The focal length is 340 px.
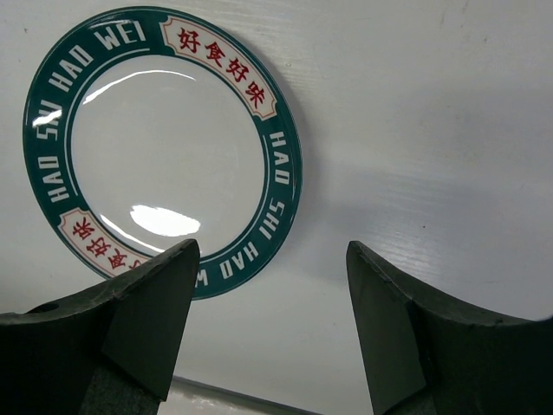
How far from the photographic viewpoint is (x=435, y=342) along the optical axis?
0.198 ft

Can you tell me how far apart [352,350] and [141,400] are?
217 millimetres

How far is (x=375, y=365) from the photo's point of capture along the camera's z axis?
10.2 centimetres

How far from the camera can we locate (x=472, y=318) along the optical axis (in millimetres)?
66

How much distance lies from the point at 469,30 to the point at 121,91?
22.8 centimetres

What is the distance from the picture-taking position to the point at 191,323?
296 mm

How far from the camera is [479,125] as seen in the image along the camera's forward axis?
211mm

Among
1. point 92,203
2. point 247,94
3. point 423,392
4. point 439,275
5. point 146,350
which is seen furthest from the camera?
point 92,203

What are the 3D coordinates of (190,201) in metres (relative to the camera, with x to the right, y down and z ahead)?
(-0.065, -0.005, 0.256)

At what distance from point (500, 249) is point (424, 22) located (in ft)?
0.524

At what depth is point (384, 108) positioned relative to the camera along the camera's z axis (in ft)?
0.718

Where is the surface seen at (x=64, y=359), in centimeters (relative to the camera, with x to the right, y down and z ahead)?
(-3.9, 2.8, 6.2)

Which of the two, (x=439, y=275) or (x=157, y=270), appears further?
(x=439, y=275)

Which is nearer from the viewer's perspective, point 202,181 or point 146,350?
point 146,350

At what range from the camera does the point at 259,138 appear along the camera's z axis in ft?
0.749

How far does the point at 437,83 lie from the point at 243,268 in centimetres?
17.8

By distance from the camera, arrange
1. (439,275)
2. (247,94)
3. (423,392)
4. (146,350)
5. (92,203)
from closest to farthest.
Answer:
(423,392)
(146,350)
(247,94)
(439,275)
(92,203)

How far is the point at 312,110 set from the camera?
0.227 metres

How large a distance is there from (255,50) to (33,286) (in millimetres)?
289

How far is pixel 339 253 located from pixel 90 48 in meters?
0.219

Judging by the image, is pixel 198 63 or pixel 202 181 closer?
pixel 198 63

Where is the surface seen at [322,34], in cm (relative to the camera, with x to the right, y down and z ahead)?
(2.9, -11.0, 21.2)

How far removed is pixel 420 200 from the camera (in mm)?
232
